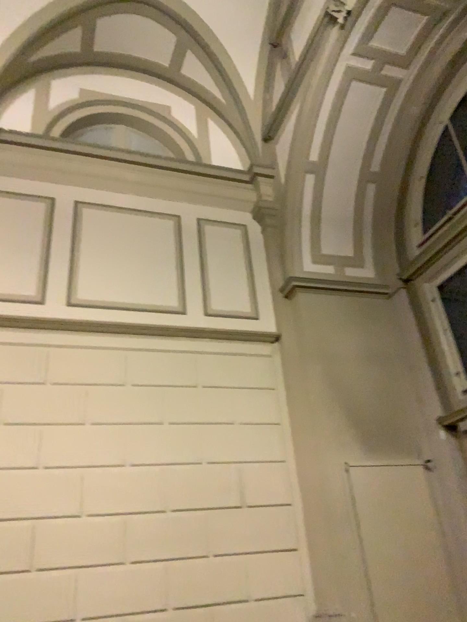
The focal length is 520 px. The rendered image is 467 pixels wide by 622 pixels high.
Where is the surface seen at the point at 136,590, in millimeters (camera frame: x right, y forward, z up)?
(-701, 3791, -2085)

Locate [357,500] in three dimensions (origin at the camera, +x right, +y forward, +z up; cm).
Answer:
(103, 428, -161)

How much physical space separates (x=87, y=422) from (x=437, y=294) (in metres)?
3.41

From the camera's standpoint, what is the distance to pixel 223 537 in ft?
13.6

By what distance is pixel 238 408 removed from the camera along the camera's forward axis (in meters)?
4.77

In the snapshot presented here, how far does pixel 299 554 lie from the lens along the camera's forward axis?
14.0ft

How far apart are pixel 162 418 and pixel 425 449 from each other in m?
2.38

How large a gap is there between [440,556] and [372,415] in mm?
1237

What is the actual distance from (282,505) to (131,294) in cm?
235

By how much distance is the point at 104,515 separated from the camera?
3.98m

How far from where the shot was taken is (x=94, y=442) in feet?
13.9

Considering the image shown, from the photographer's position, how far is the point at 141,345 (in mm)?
4789

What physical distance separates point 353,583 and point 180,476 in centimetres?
159

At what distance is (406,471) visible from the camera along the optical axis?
4480mm

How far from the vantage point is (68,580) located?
3693mm

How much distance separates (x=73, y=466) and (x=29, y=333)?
1215 millimetres

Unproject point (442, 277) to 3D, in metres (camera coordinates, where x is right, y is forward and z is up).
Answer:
(1.98, 4.91, 0.26)

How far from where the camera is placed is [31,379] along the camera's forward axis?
4324mm
